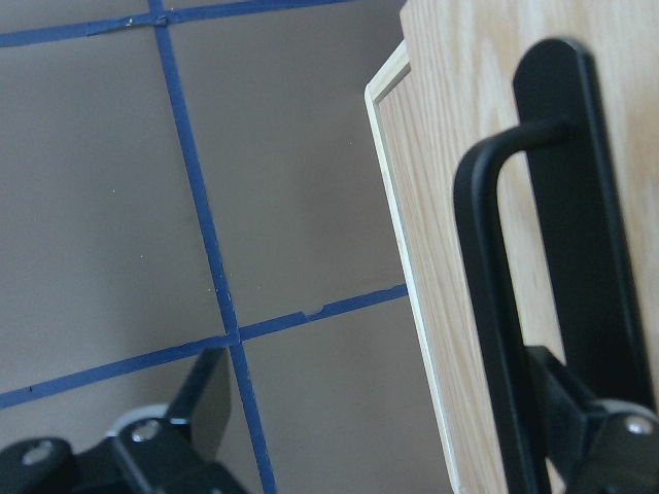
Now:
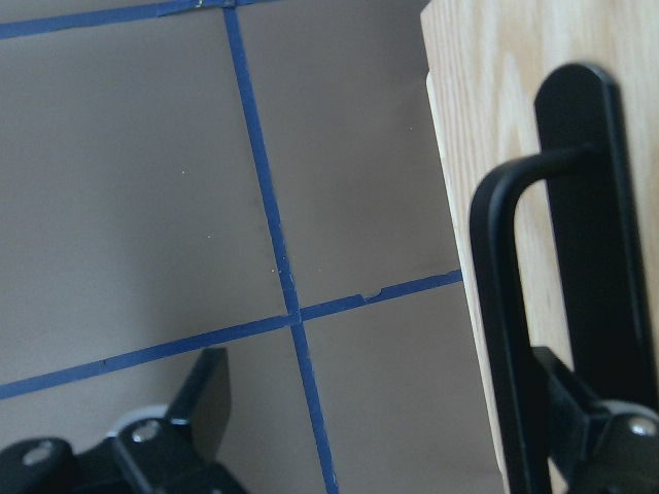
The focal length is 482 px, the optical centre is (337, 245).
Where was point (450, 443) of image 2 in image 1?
[399, 463]
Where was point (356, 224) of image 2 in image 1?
[296, 241]
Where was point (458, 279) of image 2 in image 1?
[402, 294]
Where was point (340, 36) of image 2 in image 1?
[275, 53]
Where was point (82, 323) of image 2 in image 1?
[8, 349]
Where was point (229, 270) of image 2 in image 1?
[163, 290]
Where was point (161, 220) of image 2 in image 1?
[91, 240]
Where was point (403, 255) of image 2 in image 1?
[345, 271]
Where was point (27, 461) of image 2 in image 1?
on the gripper
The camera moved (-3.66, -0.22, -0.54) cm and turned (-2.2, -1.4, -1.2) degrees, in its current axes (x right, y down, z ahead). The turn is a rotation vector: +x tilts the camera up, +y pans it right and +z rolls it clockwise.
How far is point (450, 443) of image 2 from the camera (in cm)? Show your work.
Same point in image 1: (399, 463)
Lens distortion: small
With the camera's turn undone = (399, 463) rotated by (2.2, 1.4, 1.2) degrees = (406, 443)
Disparity in x = 406 - 450 = -44 px
Pixels from centre = 406 - 337 = 69 px
Depth = (focal length × move right - pixels from centre × move ahead) / disparity = (482 × (-3.66) - 69 × (-0.54)) / (-44) = (-1764.12 - (-37.26)) / (-44) = -1726.86 / (-44) = 39.2 cm
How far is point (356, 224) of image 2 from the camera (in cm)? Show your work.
Same point in image 1: (296, 241)
Lens distortion: small
With the camera's turn undone = (296, 241) rotated by (2.2, 1.4, 1.2) degrees = (308, 222)
Disparity in x = 308 - 356 = -48 px
Pixels from centre = 308 - 337 = -29 px
Depth = (focal length × move right - pixels from centre × move ahead) / disparity = (482 × (-3.66) - (-29) × (-0.54)) / (-48) = (-1764.12 - 15.66) / (-48) = -1779.78 / (-48) = 37.1 cm
